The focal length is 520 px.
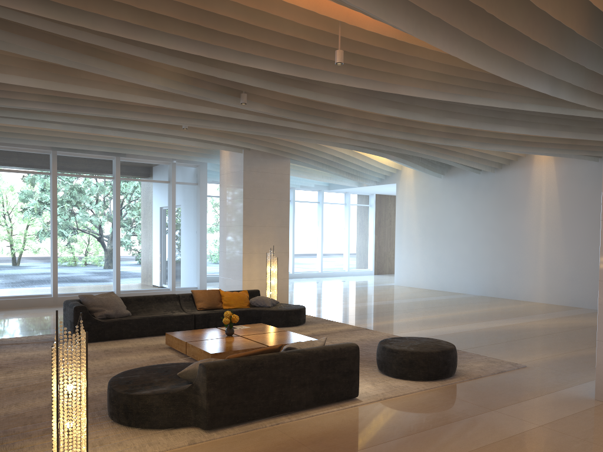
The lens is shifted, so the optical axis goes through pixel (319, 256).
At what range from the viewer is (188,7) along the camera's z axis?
490 centimetres

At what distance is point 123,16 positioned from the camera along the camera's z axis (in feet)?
15.4

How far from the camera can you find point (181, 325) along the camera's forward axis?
28.4 feet

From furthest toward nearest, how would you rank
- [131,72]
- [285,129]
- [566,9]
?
1. [285,129]
2. [131,72]
3. [566,9]

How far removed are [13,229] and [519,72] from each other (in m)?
10.7

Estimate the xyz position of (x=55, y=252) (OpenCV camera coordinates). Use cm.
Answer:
(-599, -9, 1183)

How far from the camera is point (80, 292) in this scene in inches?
486

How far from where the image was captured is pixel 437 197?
16440mm

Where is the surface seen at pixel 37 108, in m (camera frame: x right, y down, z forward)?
(-4.22, -2.21, 7.83)

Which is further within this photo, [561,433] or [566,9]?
[566,9]

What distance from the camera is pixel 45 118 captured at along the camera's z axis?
8528 millimetres

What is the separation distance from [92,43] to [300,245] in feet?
50.0

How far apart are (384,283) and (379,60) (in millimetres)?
12730

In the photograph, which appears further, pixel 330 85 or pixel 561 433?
pixel 330 85

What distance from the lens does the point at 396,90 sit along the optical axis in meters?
6.65

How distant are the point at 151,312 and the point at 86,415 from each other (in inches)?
225

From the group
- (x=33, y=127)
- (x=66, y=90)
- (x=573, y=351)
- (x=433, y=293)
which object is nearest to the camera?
(x=66, y=90)

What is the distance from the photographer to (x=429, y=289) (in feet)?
54.5

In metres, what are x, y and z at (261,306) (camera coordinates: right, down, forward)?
(-1.10, 0.96, 9.81)

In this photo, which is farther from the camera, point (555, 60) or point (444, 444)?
point (555, 60)

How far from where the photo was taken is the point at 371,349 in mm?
7646

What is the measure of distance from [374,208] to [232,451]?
1903 cm

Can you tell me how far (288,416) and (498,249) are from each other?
1133 centimetres
